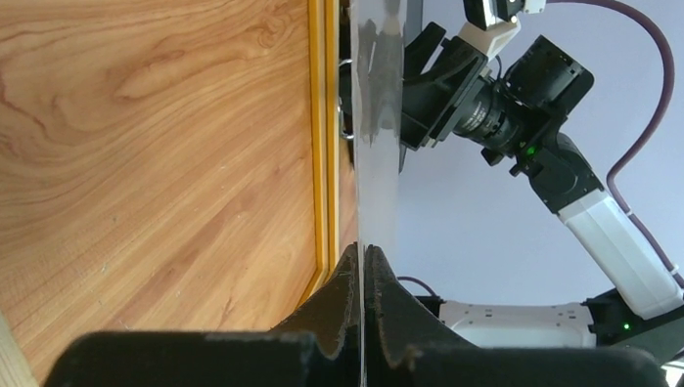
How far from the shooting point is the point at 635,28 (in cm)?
61.0

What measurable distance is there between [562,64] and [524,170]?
11.2 centimetres

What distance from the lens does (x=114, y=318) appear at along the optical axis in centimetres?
18.0

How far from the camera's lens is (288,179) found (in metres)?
0.355

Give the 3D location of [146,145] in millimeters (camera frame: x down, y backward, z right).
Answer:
(-21, -188, -84)

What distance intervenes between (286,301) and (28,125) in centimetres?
28.3

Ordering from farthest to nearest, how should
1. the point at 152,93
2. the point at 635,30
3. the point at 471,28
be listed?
the point at 635,30 → the point at 471,28 → the point at 152,93

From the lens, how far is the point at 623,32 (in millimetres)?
617

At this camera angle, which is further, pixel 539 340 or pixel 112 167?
pixel 539 340

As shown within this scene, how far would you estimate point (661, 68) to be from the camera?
623 mm

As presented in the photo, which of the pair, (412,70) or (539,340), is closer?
(412,70)

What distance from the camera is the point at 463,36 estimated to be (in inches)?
15.77

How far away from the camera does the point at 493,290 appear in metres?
0.901

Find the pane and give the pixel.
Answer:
[376, 111]

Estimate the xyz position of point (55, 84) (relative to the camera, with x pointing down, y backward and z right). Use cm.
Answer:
(-3.5, -14.3, -9.3)

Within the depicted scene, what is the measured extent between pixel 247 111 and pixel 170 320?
0.429 ft

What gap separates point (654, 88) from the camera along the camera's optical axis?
2.092ft

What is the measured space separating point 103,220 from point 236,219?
0.361 ft
